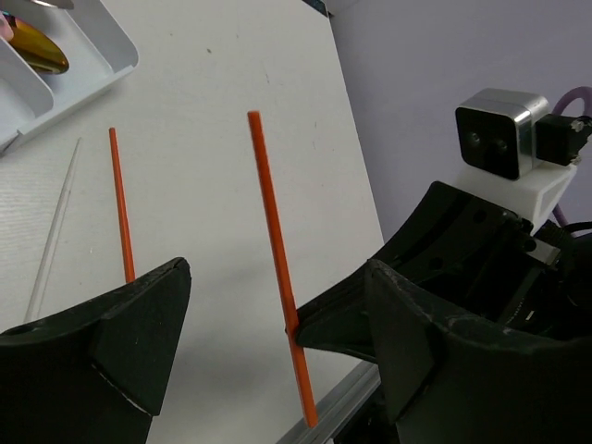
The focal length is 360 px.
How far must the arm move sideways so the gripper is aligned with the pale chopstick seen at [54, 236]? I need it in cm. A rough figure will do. 18 centimeters left
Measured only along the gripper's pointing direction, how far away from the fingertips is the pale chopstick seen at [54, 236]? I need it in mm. about 86 millimeters
